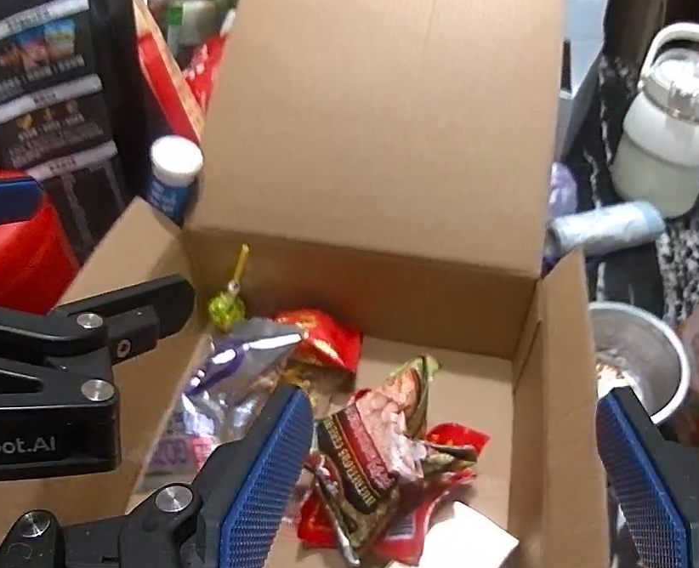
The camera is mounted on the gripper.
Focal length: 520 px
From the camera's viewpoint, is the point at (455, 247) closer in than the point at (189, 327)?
Yep

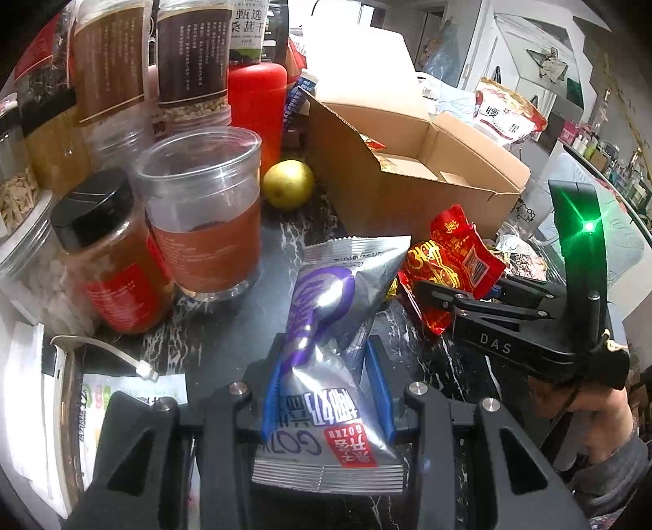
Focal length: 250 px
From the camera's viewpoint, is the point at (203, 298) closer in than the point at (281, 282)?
Yep

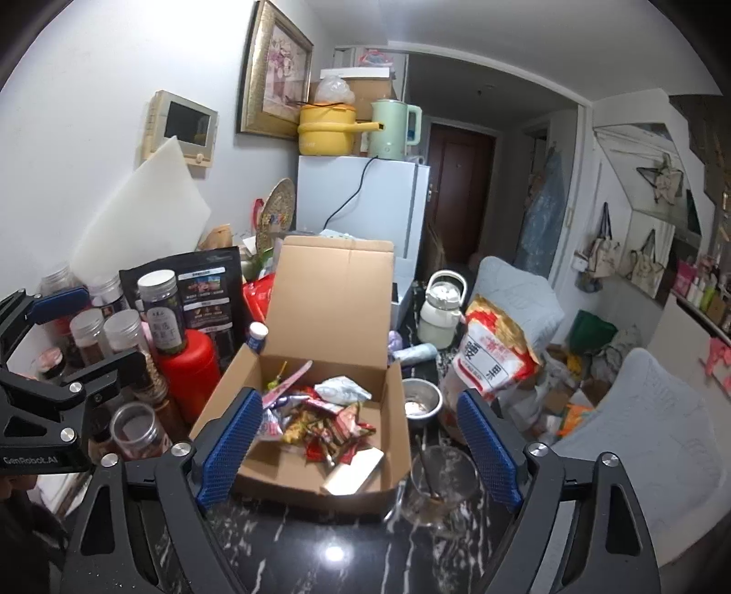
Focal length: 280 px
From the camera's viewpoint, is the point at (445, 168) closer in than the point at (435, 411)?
Nope

